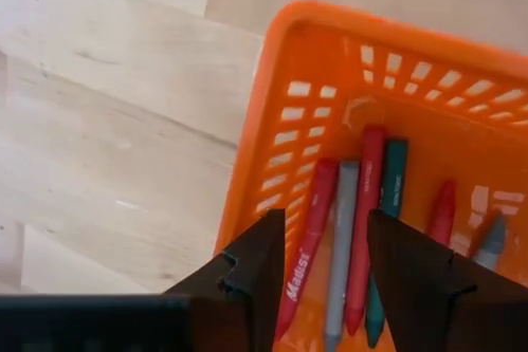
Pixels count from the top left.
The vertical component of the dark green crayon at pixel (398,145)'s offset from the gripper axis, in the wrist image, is 1.9cm up.
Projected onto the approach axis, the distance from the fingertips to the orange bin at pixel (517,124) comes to 1.3cm.
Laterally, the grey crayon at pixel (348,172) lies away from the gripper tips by 0.9cm right.
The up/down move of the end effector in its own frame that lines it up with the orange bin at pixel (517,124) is 2.9cm up.
